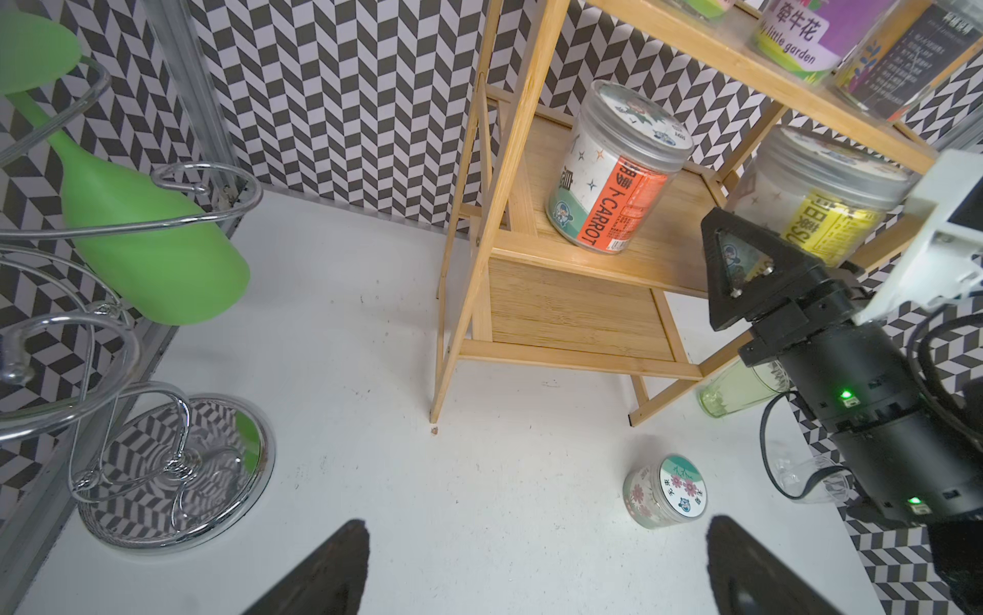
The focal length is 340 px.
Let me know the length of the small flower-lidded jar.
113 mm

Distance, the small flower-lidded jar at pixel (667, 492) to the seed container at pixel (819, 196)?
358 mm

The seed container or the small flower-lidded jar: which one is farther away from the camera?
the small flower-lidded jar

